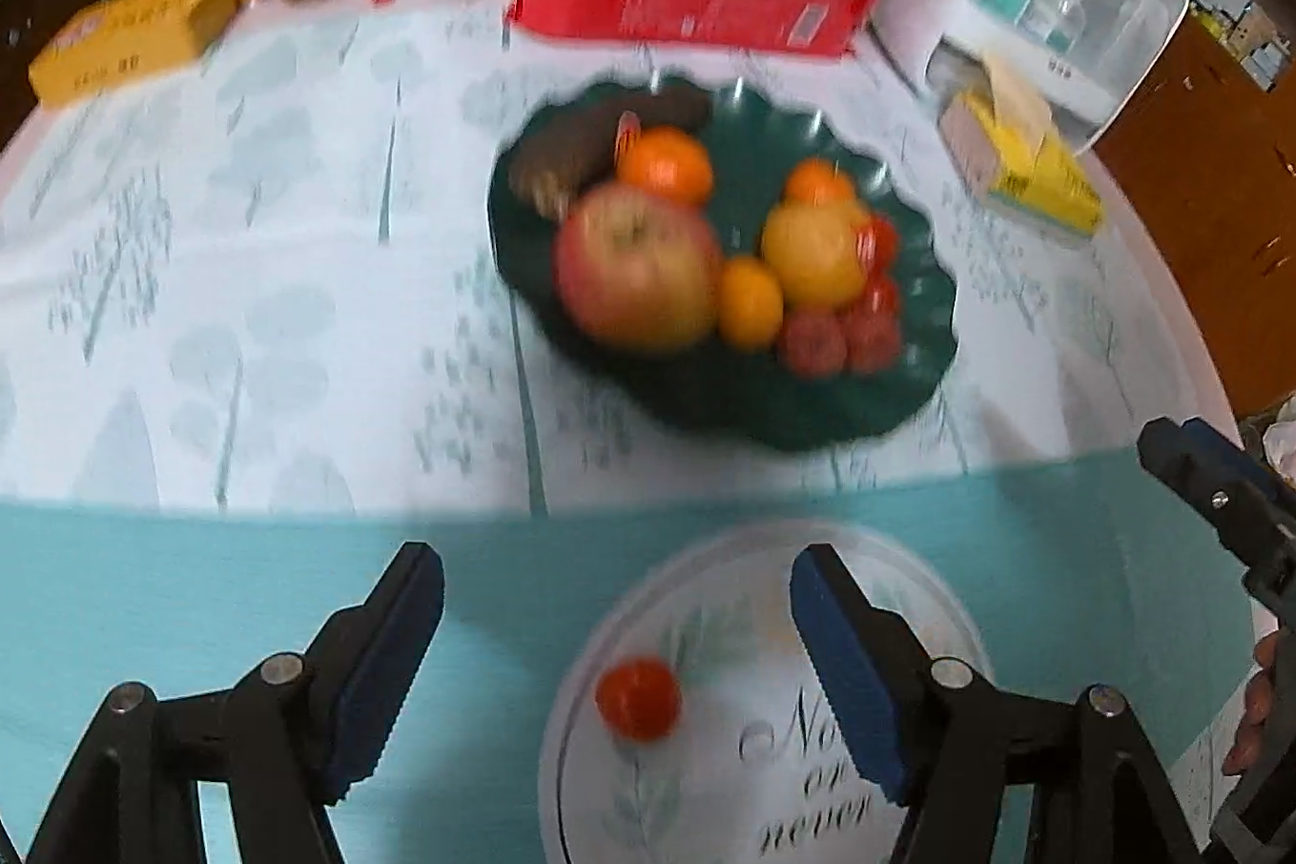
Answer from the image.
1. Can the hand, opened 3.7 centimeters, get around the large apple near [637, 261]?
No
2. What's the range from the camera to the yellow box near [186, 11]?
27.6 centimeters
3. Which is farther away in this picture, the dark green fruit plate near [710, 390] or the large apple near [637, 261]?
The dark green fruit plate
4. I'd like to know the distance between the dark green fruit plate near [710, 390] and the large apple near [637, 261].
6.9 centimeters
